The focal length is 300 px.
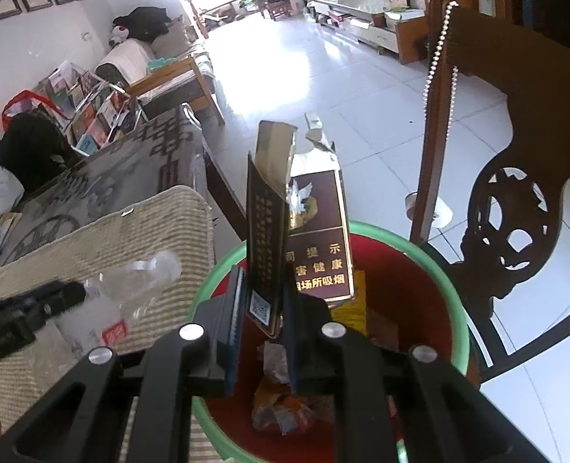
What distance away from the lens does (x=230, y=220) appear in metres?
0.995

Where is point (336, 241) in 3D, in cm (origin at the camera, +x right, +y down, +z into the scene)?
(2.4, 0.5, 13.7)

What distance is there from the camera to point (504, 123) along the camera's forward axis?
4.356ft

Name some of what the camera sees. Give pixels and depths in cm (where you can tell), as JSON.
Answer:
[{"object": "cloth", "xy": [148, 214], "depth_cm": 46.4}, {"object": "patterned grey cover", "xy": [119, 180], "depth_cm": 57.8}, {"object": "box", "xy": [269, 244], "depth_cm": 10.7}, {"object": "bottle", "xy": [133, 287]}, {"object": "carved chair", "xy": [517, 205], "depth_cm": 30.7}, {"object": "yellow carton", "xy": [350, 312], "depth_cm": 28.5}]

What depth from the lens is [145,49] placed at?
2425 mm

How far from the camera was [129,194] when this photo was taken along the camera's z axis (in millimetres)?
526

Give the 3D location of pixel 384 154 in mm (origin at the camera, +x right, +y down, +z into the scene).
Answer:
(520, -389, 1459)

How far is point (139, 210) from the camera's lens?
1.564ft

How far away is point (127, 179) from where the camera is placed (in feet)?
1.866

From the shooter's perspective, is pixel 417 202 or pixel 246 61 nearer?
pixel 417 202

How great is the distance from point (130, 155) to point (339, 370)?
0.716 meters

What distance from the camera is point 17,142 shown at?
0.739 meters

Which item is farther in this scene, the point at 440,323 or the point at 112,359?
the point at 440,323

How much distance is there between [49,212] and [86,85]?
4.392 ft

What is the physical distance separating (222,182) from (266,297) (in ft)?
2.640

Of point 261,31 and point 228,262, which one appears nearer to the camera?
point 228,262

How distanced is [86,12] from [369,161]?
9.415 feet

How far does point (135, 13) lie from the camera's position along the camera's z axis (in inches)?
95.61
